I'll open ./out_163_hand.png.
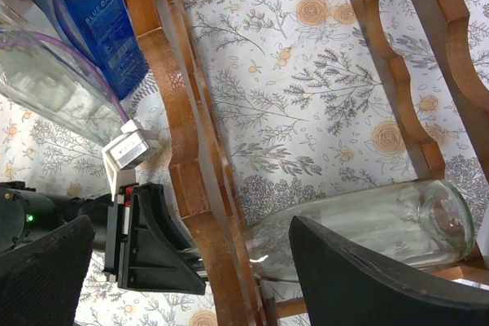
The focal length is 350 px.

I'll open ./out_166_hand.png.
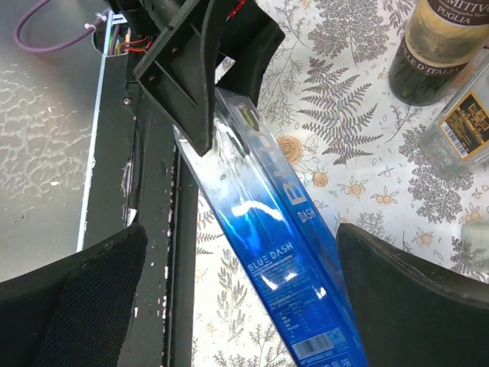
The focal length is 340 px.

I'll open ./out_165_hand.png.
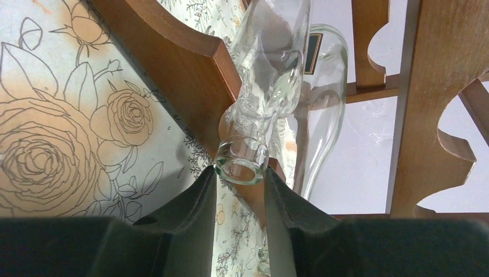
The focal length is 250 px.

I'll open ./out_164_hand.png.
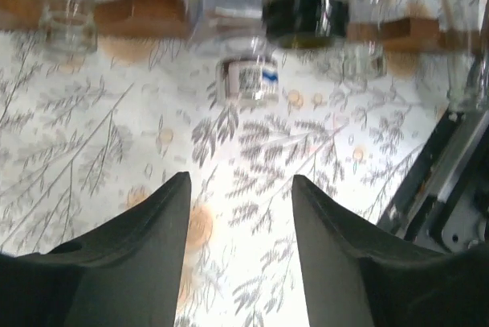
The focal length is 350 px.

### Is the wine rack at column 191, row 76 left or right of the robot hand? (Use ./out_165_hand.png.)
Left

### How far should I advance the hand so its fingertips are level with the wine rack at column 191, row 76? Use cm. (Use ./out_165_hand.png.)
1.7 cm

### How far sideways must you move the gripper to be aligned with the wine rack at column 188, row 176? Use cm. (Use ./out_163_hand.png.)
0.2 cm left

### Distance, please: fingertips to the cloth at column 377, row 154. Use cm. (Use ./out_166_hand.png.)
31.3 cm

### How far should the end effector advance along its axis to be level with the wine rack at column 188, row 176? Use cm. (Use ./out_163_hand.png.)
2.6 cm

